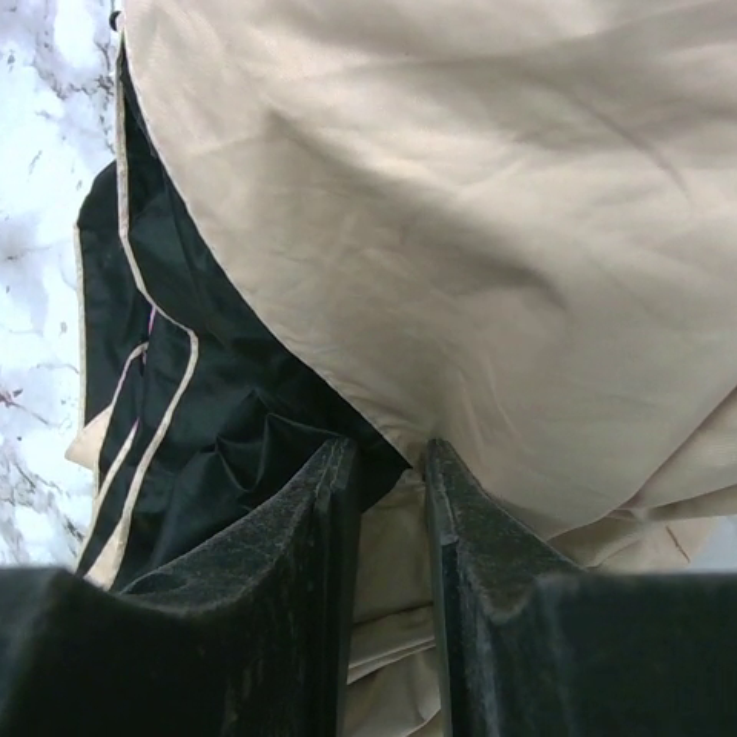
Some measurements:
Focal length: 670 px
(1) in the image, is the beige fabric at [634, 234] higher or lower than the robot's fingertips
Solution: higher
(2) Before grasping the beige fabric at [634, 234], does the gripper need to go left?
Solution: nope
